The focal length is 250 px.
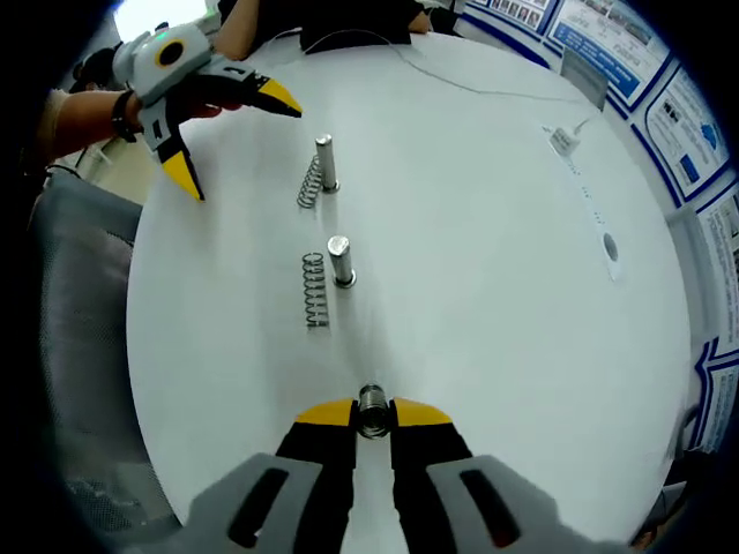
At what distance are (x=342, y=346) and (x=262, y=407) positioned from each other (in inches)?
3.04

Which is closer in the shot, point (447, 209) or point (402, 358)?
point (402, 358)

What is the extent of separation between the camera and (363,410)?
10.8cm

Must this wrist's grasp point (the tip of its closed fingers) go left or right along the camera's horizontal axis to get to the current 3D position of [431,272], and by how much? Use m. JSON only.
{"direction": "right", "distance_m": 0.040}

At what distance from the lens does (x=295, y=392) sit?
0.503 feet

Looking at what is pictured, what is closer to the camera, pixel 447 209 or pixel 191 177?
pixel 191 177

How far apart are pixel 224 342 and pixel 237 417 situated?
0.059m

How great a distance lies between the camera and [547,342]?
174mm

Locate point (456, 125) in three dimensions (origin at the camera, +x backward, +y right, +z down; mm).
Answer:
(-238, 100, -194)

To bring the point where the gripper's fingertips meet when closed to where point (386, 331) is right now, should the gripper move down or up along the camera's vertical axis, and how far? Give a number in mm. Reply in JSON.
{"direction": "up", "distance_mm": 29}

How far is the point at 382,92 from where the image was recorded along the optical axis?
24.9cm

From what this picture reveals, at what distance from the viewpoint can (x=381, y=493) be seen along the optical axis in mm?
134

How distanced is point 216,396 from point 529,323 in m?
0.263

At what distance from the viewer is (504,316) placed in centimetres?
17.7

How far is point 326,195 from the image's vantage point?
0.645 feet

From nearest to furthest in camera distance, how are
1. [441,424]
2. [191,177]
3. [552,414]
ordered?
[441,424] → [191,177] → [552,414]

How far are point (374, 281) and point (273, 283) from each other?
77mm

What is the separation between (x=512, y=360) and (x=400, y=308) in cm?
10.3

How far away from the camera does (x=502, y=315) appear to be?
0.583 ft

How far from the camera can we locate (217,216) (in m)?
0.186

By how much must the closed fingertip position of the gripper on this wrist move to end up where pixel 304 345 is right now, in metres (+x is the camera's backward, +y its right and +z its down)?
(-0.038, -0.053, -0.019)

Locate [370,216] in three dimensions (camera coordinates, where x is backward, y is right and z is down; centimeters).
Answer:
(-19.3, -0.3, -5.6)

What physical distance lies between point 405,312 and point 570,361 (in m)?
0.176

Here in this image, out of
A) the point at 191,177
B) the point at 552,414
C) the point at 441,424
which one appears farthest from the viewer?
the point at 552,414

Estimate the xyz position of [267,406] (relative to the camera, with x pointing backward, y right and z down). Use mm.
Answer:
(-149, -77, 89)

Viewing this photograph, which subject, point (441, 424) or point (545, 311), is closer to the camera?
point (441, 424)

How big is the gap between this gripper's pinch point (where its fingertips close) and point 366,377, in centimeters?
3.6
